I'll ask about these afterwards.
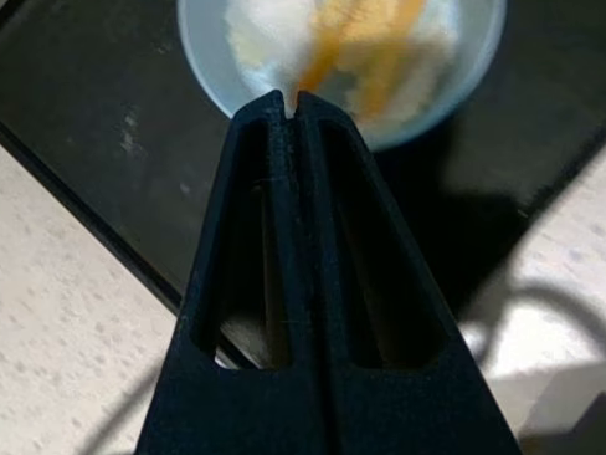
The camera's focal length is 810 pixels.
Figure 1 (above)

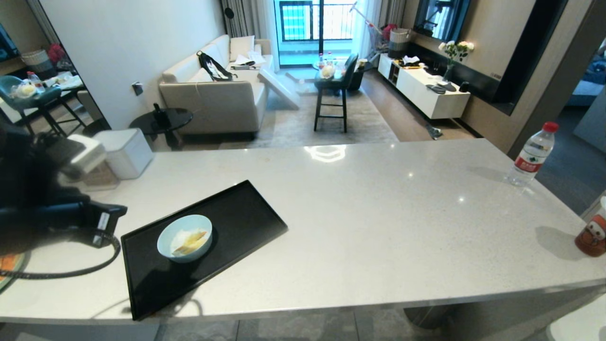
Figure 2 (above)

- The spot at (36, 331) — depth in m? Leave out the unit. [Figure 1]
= 0.367
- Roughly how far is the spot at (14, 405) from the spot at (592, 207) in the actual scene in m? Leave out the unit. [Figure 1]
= 0.268
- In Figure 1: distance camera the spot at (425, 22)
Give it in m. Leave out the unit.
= 0.325
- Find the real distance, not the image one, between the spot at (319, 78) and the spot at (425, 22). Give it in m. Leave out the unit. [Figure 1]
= 0.047
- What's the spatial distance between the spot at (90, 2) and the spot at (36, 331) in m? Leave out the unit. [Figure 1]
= 0.155
